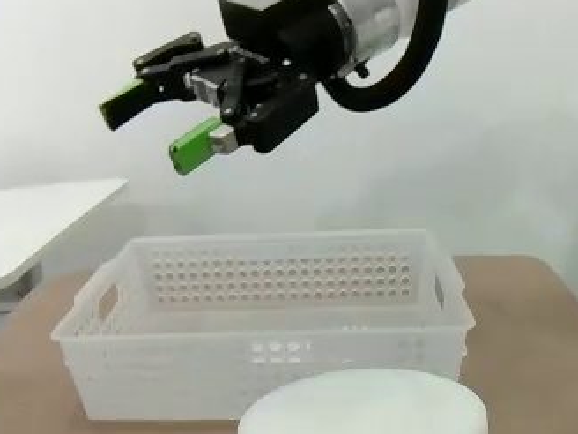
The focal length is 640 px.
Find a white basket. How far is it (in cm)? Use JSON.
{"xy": [274, 309], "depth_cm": 60.5}
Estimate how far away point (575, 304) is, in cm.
61.6
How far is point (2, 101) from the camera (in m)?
1.313
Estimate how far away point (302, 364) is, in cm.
41.4
